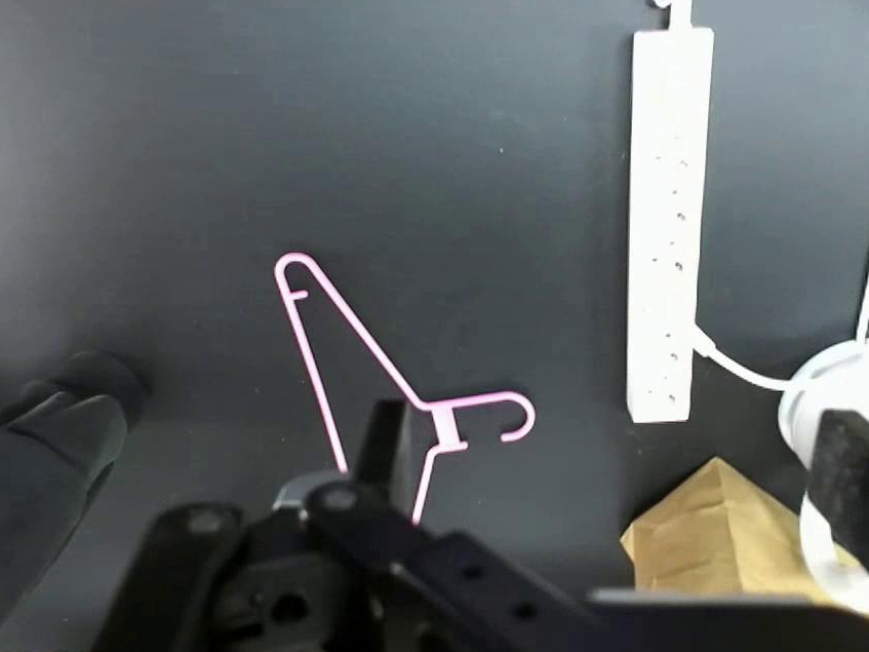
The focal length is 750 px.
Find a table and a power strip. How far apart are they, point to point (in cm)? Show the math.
Table: at (471, 161), depth ≈ 61.3 cm
Power strip: at (670, 231), depth ≈ 61.4 cm
Offset across the image ≈ 17.2 cm
Depth offset = 61.4 − 61.3 = 0.1 cm
Distance = √(offset across the image² + depth offset²) = √(17.2² + 0.1²) = 17.2 cm
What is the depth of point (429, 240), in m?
0.644
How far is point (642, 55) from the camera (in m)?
0.560
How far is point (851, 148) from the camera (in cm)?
60.4
